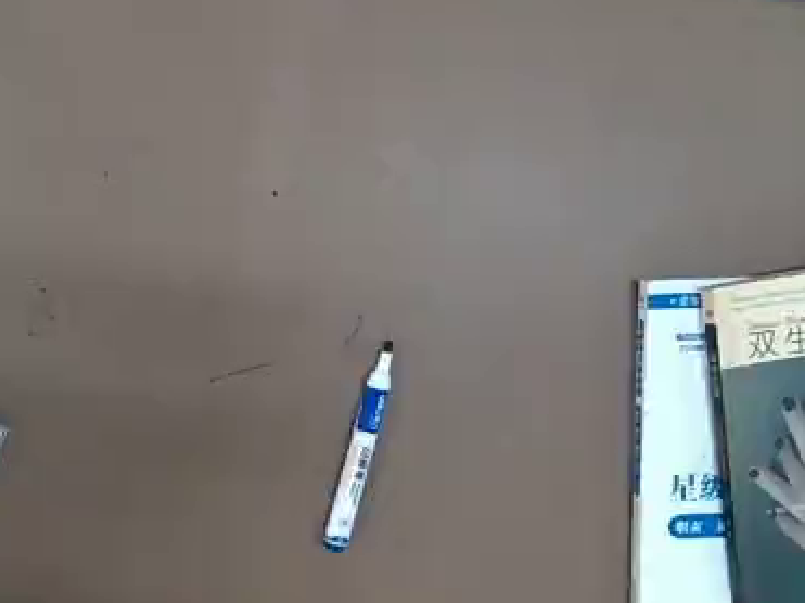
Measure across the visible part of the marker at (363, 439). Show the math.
True size ≈ 13.5 cm
Opposite edges: (333, 549), (391, 342)
Size in pixels = sqrt((391 - 333)^2 + (549 - 342)^2) = 215 px
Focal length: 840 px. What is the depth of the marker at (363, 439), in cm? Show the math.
Depth = focal length * true size / size in pixels = 840 * 13.5 / 215 = 52.7 cm
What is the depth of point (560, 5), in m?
0.502
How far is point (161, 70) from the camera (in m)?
0.505
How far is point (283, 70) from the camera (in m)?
0.506
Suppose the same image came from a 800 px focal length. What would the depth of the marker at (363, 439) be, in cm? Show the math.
Depth = focal length * true size / size in pixels = 800 * 13.5 / 215 = 50.2 cm
